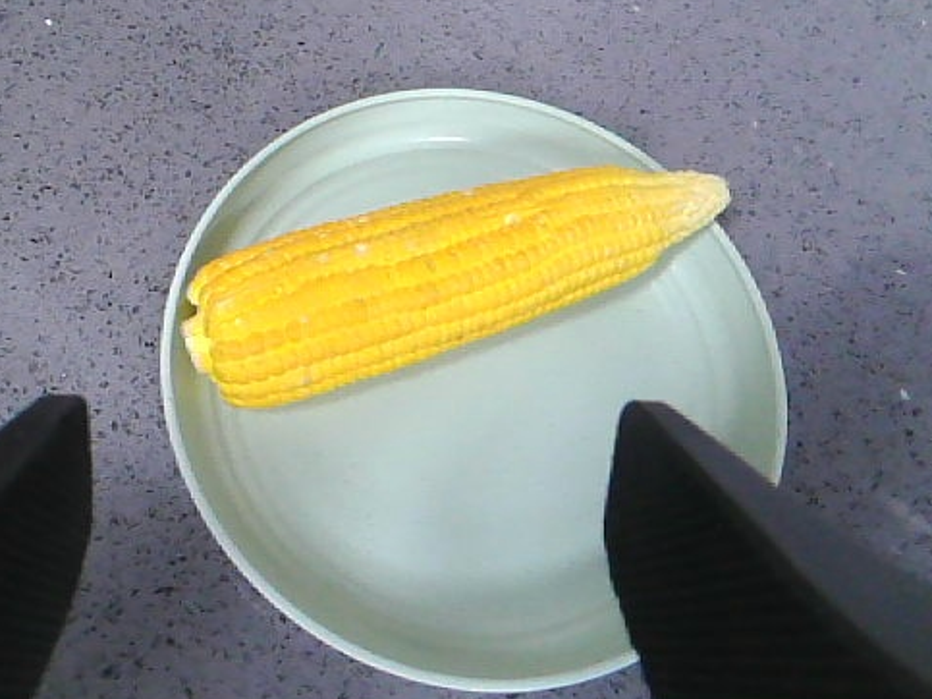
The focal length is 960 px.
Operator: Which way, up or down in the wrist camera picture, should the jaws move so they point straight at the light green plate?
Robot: down
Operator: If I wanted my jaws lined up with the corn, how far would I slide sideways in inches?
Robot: left: 0.4
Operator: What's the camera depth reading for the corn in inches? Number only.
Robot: 10.7
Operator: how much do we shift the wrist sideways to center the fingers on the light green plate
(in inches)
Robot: right: 0.7
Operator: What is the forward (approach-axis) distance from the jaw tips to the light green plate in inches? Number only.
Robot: 5.4
